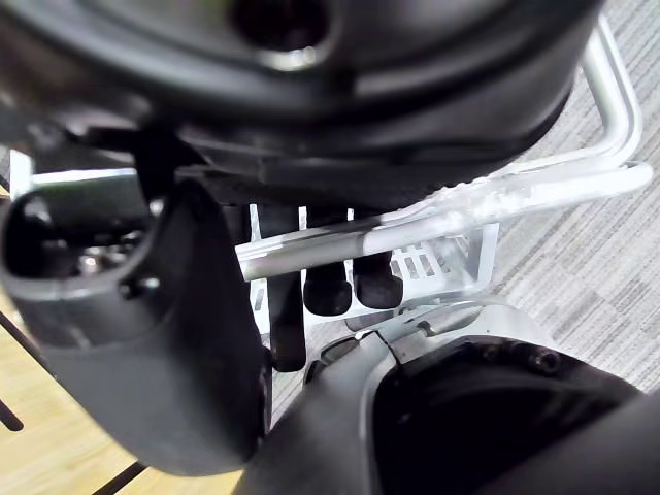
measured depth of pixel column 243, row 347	68 millimeters
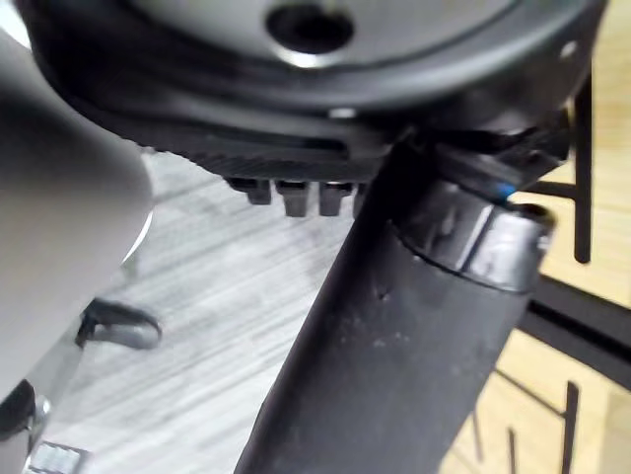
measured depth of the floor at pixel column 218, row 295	644 millimeters
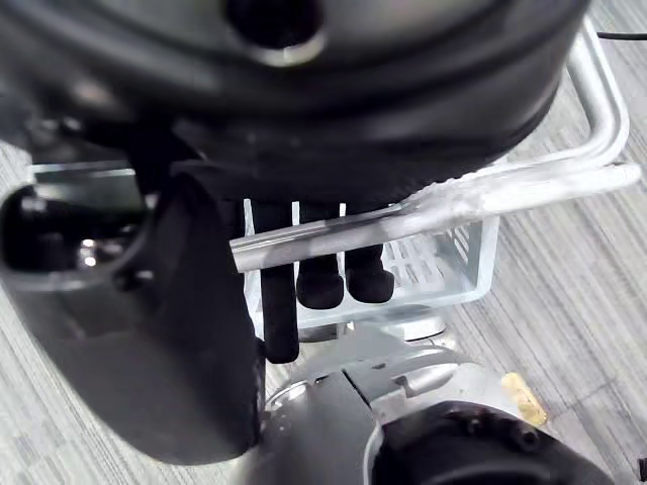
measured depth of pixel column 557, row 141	621 millimeters
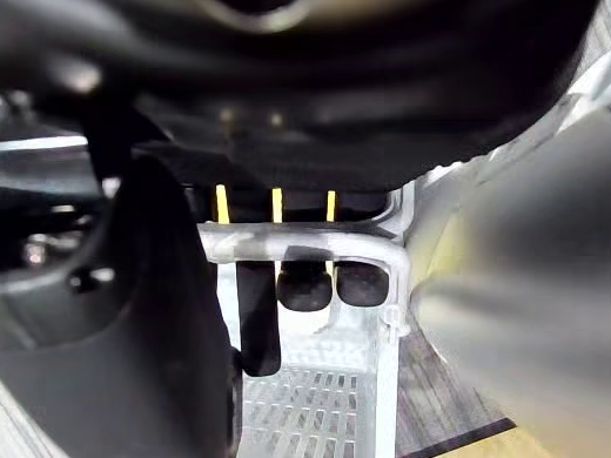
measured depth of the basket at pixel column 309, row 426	360 millimeters
